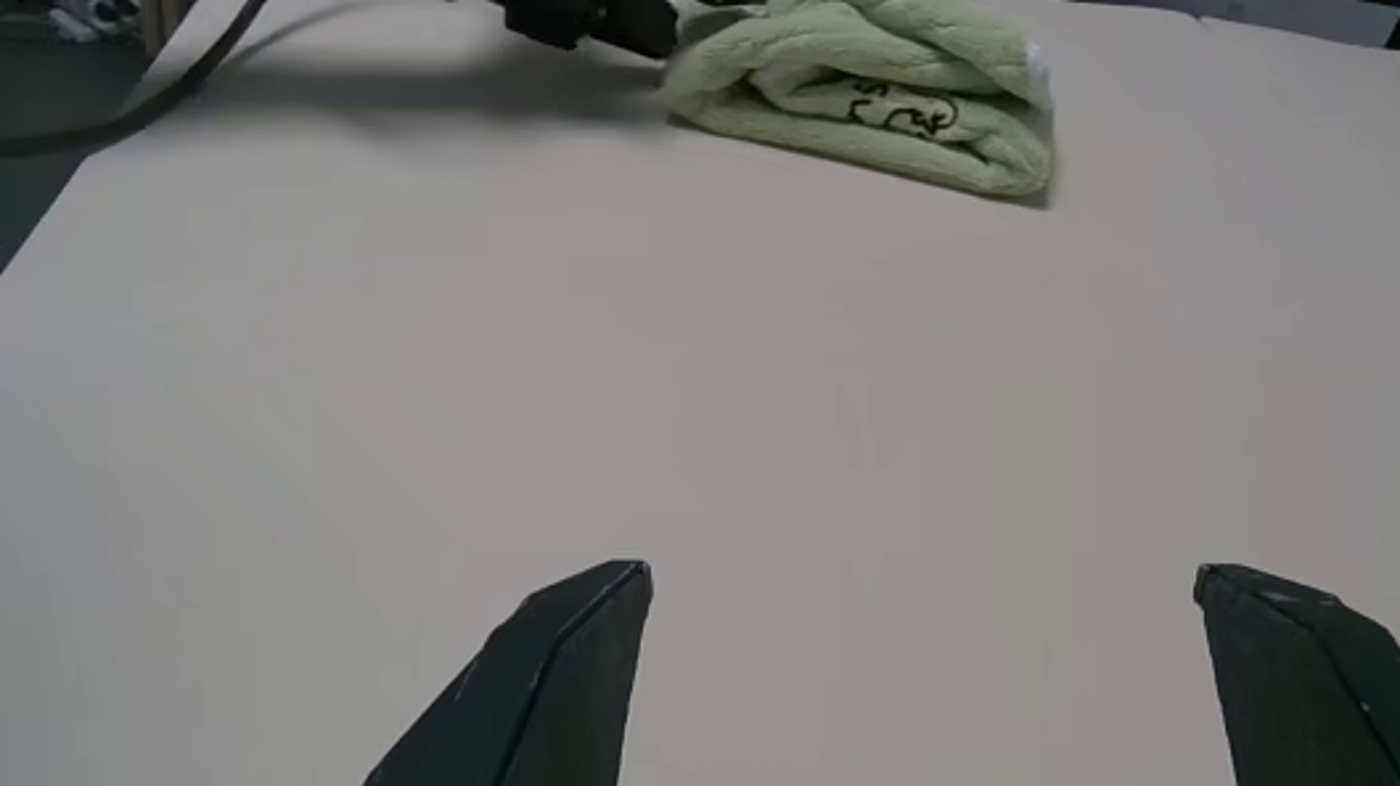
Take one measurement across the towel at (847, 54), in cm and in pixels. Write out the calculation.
True size: about 16.3 cm
Edges: (684, 17), (1050, 102)
Apparent size = sqrt((1050 - 684)^2 + (102 - 17)^2) = 376 px
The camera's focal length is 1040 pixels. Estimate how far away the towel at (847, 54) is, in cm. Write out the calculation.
Distance from the camera = focal length * true size / apparent size = 1040 * 16.3 / 376 = 45.1 cm
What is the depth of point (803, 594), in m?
0.248
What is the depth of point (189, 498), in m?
0.232
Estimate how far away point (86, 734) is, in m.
0.186
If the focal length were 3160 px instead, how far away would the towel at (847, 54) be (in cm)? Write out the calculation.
Distance from the camera = focal length * true size / apparent size = 3160 * 16.3 / 376 = 137.0 cm
